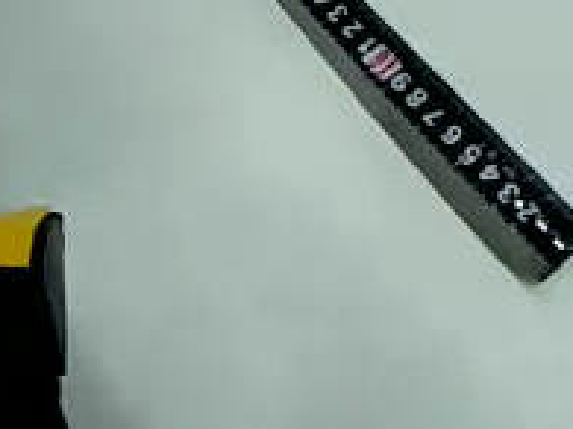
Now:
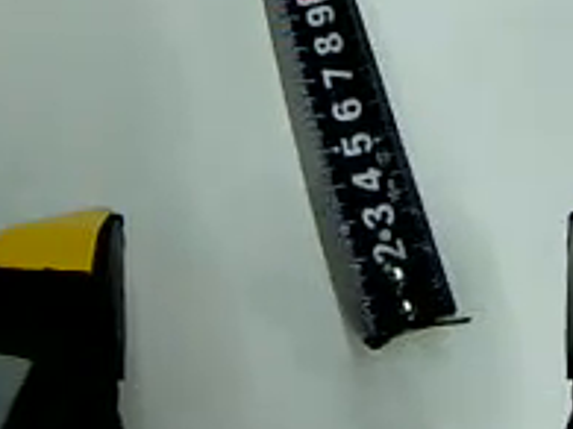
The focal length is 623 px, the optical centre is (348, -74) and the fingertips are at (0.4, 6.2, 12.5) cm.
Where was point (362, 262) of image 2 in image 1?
[516, 226]
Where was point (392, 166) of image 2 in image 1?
[501, 157]
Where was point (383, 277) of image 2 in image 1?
[533, 230]
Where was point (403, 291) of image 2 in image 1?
[550, 233]
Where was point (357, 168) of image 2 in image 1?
[478, 169]
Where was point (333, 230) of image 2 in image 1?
[484, 214]
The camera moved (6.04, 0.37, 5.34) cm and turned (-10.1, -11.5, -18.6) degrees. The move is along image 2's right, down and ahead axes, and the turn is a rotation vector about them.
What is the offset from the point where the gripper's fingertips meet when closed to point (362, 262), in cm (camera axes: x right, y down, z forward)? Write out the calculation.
Same point in image 1: (516, 226)
Lens distortion: significant, but it mostly cancels in the depth
With the camera's turn undone = (516, 226) rotated by (10.1, 11.5, 18.6) degrees = (550, 171)
Disparity in x = 550 − 362 = 188 px
Pixels from centre = 550 − 348 = 202 px
Depth = (focal length × move right − pixels from centre × move ahead) ÷ disparity = (623 × 6.04 − 202 × 5.34) ÷ 188 = (3762.92 − 1078.68) ÷ 188 = 2684.24 ÷ 188 = 14.3 cm
Right of the camera ≈ 0.4 cm
Down from the camera ≈ 8.6 cm
Offset = (right, down, depth) − fingertips = (0.4, 8.6, 14.3) − (0.4, 6.2, 12.5) = (0.0, 2.4, 1.8) cm
Between the fingers? no
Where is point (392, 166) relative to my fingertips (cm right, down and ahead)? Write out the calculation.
Same point in image 1: (501, 157)
Lens distortion: significant, but it mostly cancels in the depth
With the camera's turn undone = (501, 157) rotated by (10.1, 11.5, 18.6) degrees = (560, 106)
Disparity in x = 560 − 392 = 168 px
Pixels from centre = 560 − 348 = 212 px
Depth = (focal length × move right − pixels from centre × move ahead) ÷ disparity = (623 × 6.04 − 212 × 5.34) ÷ 168 = (3762.92 − 1132.08) ÷ 168 = 2630.84 ÷ 168 = 15.7 cm
Right of the camera ≈ 1.2 cm
Down from the camera ≈ 6.4 cm
Offset = (right, down, depth) − fingertips = (1.2, 6.4, 15.7) − (0.4, 6.2, 12.5) = (0.8, 0.2, 3.2) cm
Between the fingers? no
